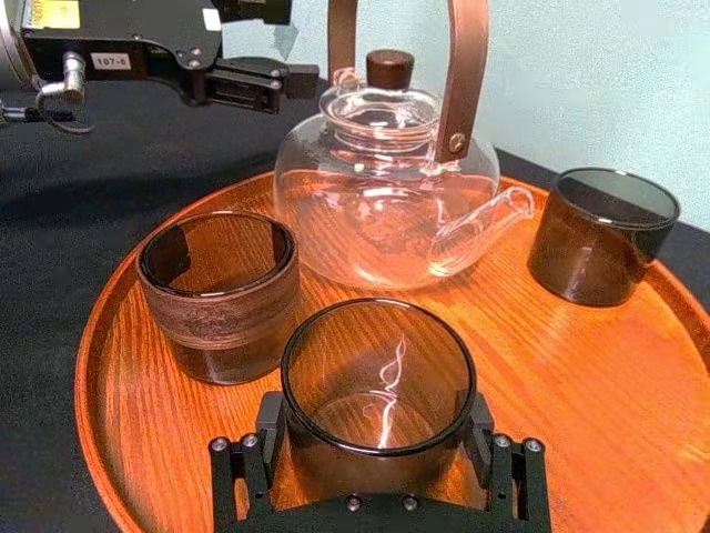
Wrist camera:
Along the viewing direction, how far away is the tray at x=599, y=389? around 0.212 m
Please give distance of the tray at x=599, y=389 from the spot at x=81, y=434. around 0.231 m
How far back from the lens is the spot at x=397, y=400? around 0.192 m
